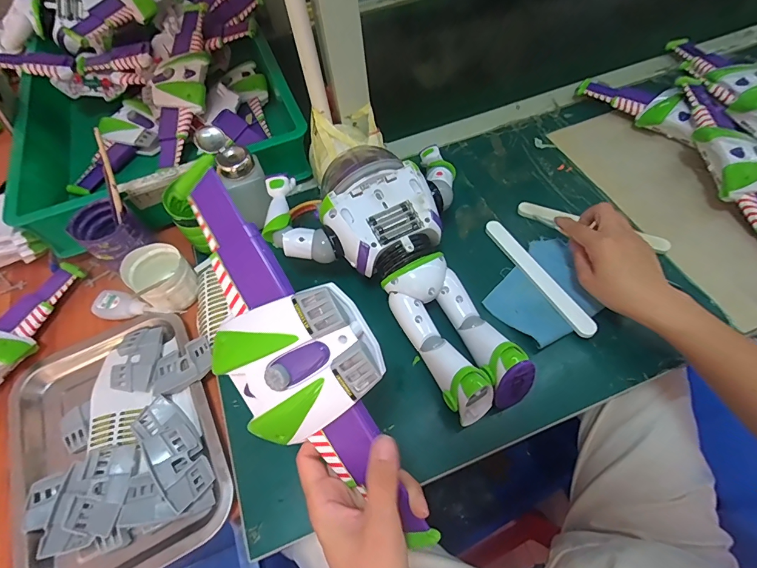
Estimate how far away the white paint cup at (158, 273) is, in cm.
46.2
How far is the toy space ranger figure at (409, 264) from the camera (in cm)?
42.8
